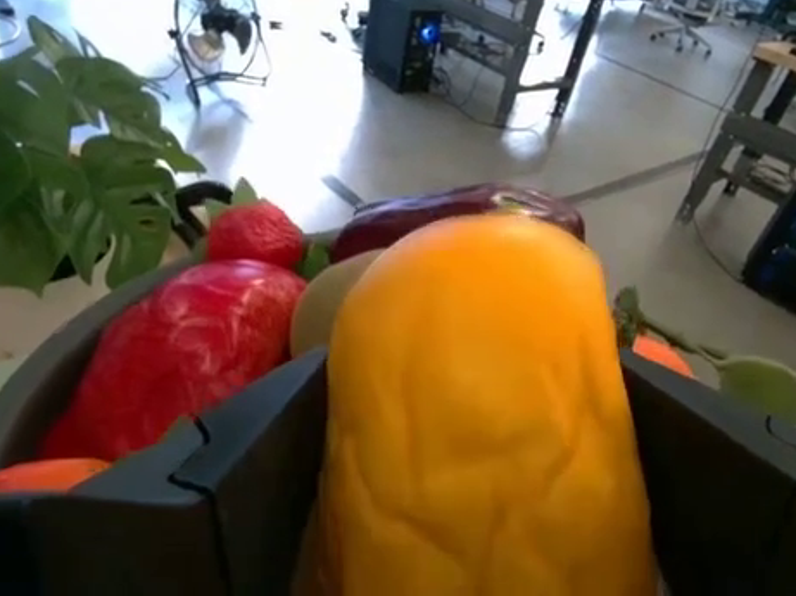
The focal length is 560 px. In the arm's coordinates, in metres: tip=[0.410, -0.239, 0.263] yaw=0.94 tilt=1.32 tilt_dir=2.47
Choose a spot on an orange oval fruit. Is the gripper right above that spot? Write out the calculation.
Orange oval fruit: at (470, 355)
Going straight down, the gripper lands at: (477, 378)
Error right in the image ≈ -0.007 m
Error up in the image ≈ -0.020 m (measured in the arm's xy plane; from this camera angle, the point appears above the landing spot)
Image right, in the arm's axes = (cos(yaw), sin(yaw)) = (cos(0.94), sin(0.94)) = (0.590, 0.808)
Image up, in the arm's axes = (-sin(yaw), cos(yaw)) = (-0.808, 0.590)
Move = error right · image right + error up · image up = -0.007 · (0.590, 0.808) + (-0.020) · (-0.808, 0.590) = (0.012, -0.017) m
New position = tip + move = (0.410, -0.239) + (0.012, -0.017) = (0.422, -0.256) m
Length of the move = √(0.012² + (-0.017)²) = 0.021 m
Lined up (within 0.02 m)? 0.021 ≥ 0.02, so no
